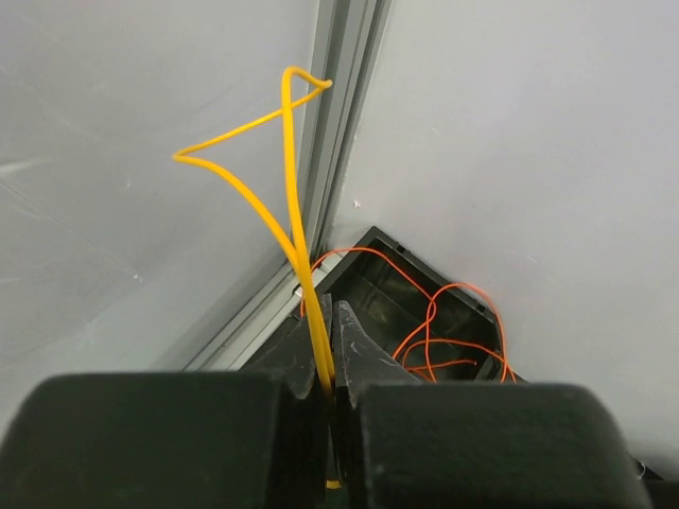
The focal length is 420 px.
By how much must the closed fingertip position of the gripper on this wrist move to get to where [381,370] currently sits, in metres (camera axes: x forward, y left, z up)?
(-0.065, -0.010, -0.004)

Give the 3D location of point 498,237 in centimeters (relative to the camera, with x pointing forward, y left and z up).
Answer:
(31.0, -11.8, 1.6)

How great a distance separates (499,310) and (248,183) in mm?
243

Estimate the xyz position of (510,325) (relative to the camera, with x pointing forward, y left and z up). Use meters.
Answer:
(0.375, -0.154, -0.061)

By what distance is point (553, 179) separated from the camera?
0.822 ft

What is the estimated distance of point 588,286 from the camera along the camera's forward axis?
11.44 inches

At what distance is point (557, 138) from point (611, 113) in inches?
1.15

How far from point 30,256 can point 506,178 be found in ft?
0.862

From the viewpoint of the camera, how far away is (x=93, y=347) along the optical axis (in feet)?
0.831

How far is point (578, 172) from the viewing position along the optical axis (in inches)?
9.36

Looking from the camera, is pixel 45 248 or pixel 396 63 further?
pixel 396 63

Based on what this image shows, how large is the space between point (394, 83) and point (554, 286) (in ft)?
0.623

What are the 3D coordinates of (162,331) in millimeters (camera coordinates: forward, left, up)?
(321, 139, -57)

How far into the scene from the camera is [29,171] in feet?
0.482

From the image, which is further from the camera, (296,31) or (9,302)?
(296,31)

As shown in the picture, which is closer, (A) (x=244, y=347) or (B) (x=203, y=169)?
(B) (x=203, y=169)

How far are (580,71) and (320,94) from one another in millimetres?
153

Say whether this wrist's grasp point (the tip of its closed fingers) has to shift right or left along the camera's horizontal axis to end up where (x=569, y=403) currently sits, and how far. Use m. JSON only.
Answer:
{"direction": "right", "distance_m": 0.020}

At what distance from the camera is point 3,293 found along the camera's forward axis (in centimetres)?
17.1

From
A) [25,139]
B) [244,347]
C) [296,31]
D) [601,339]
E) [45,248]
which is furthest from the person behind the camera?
[244,347]

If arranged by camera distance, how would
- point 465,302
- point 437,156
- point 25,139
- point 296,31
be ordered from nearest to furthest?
point 25,139, point 296,31, point 437,156, point 465,302

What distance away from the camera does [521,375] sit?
0.424 metres

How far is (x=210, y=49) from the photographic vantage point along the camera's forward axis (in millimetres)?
182

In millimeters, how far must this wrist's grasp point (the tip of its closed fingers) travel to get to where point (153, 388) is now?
117

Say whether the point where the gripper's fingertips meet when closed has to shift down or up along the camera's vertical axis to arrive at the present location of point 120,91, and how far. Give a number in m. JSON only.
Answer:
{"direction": "up", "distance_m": 0.083}

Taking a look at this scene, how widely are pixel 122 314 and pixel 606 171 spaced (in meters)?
0.298

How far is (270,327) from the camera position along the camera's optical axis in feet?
1.486
